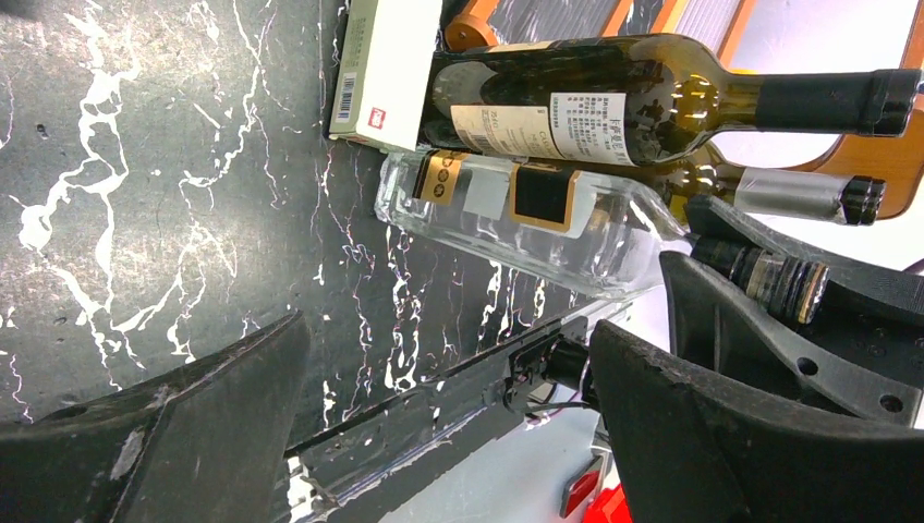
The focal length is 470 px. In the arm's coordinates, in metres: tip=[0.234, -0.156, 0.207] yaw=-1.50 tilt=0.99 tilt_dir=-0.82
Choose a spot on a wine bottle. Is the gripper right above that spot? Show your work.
Wine bottle: pixel (579, 226)
Where the gripper would land: (188, 226)
Gap right in the picture ≈ 0.136 m
Gap up in the picture ≈ 0.003 m
Picture right, in the arm's axes = (cos(yaw), sin(yaw)) = (cos(-1.50), sin(-1.50)) = (0.071, -0.997)
Picture up, in the arm's axes = (-sin(yaw), cos(yaw)) = (0.997, 0.071)
Move = gap right × picture right + gap up × picture up = 0.136 × (0.071, -0.997) + 0.003 × (0.997, 0.071) = (0.013, -0.135) m
New position = tip + move = (0.234, -0.156) + (0.013, -0.135) = (0.247, -0.291) m
Distance to move = √(0.013² + (-0.135)²) = 0.136 m
Lined up (within 0.02 m)? 0.136 ≥ 0.02, so no
